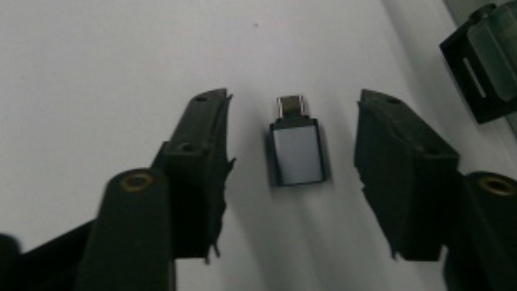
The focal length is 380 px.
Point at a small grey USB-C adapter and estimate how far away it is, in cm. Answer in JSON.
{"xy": [298, 157], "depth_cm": 10.8}
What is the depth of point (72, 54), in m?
0.13
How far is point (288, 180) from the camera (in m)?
0.11
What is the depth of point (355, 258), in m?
0.11
